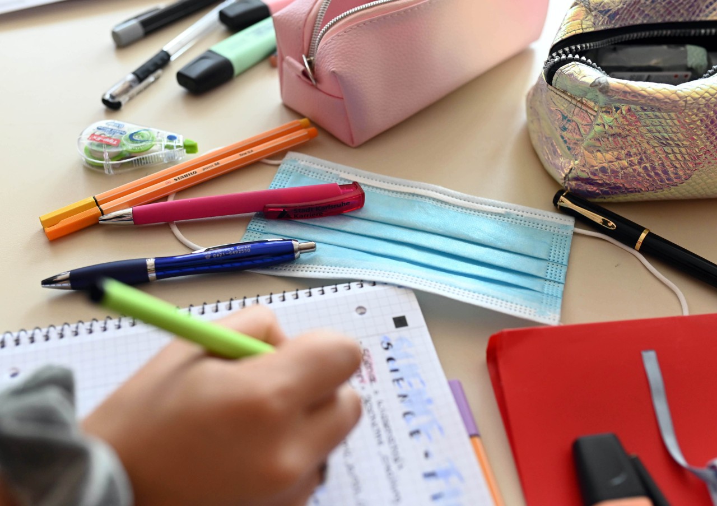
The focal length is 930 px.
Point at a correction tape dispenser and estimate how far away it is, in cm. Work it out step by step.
Location: (129, 145)
Opposite edges: (77, 145), (196, 147)
Size in the image = √((196 - 77)² + (147 - 145)²) = 119 px
True size ≈ 6.7 cm
Depth = focal length · true size / size in the image = 930 · 6.7 / 119 = 52.4 cm
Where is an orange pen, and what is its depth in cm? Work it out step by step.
Location: (180, 181)
Opposite edges: (46, 232), (315, 129)
Size in the image = √((315 - 46)² + (232 - 129)²) = 288 px
True size ≈ 15.6 cm
Depth = focal length · true size / size in the image = 930 · 15.6 / 288 = 50.4 cm
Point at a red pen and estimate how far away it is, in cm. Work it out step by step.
Location: (248, 204)
Opposite edges: (99, 217), (364, 197)
Size in the image = √((364 - 99)² + (217 - 197)²) = 266 px
True size ≈ 14.0 cm
Depth = focal length · true size / size in the image = 930 · 14.0 / 266 = 48.9 cm
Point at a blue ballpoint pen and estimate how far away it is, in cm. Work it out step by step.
Location: (186, 263)
Opposite edges: (42, 282), (315, 245)
Size in the image = √((315 - 42)² + (282 - 245)²) = 275 px
True size ≈ 13.7 cm
Depth = focal length · true size / size in the image = 930 · 13.7 / 275 = 46.3 cm
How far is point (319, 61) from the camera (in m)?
0.515
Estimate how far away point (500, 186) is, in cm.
51.2
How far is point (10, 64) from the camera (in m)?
0.592
